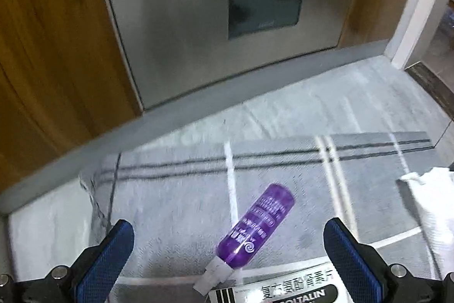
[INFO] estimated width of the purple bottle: 3 cm
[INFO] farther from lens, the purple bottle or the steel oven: The steel oven
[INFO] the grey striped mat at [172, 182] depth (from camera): 26 cm
